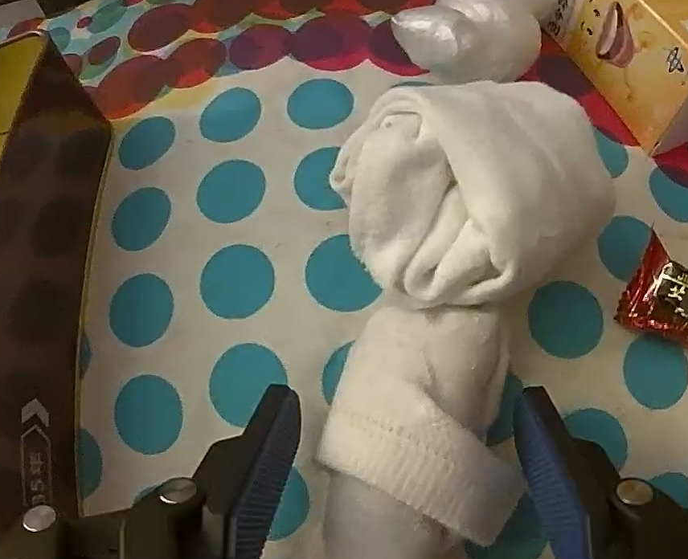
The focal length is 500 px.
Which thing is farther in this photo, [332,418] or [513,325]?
[513,325]

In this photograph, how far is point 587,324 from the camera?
0.445 ft

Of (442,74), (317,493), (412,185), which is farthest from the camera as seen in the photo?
(442,74)

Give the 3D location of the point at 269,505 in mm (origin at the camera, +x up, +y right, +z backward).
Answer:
(-46, -16, -93)

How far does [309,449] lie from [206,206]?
86 millimetres

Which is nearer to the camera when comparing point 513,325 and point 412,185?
point 412,185

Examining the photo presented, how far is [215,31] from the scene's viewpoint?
19.2cm

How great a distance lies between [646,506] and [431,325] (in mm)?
62

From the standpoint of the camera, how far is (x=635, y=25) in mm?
127

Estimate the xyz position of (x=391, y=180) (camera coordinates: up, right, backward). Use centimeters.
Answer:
(2.2, 1.0, -10.8)

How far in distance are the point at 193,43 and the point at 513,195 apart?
0.16m

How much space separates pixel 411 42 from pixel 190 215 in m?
0.09

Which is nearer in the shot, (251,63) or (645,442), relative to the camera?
(645,442)

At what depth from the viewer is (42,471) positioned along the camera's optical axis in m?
0.12

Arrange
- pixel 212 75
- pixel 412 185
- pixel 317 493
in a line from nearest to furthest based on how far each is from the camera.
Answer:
pixel 412 185, pixel 317 493, pixel 212 75

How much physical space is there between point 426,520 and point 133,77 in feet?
0.65

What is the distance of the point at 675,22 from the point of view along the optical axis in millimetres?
114

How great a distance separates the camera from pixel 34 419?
11.7cm

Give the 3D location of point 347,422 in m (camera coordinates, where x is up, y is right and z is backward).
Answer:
(-0.031, 0.000, -0.104)

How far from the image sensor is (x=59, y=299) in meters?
0.14

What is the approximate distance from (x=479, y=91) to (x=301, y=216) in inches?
2.75

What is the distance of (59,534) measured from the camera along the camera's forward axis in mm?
67

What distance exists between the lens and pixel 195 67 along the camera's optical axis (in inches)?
7.30
